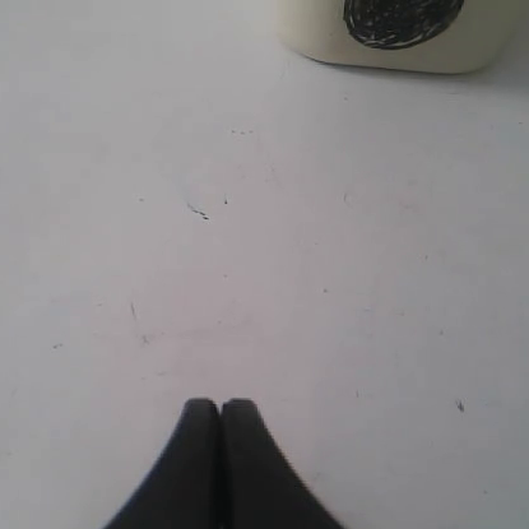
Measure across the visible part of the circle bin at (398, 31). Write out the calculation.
Real size ~ 14.0 cm
Opposite edges: (281, 36), (509, 36)
Size in the image = 509 - 281 = 228 px
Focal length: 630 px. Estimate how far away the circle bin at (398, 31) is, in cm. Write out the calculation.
Depth = focal length * real size / size in the image = 630 * 14.0 / 228 = 38.7 cm
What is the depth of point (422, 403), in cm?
24.8
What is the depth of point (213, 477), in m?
0.089
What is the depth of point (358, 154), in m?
0.351
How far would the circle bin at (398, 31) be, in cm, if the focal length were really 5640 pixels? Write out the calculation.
Depth = focal length * real size / size in the image = 5640 * 14.0 / 228 = 346.3 cm
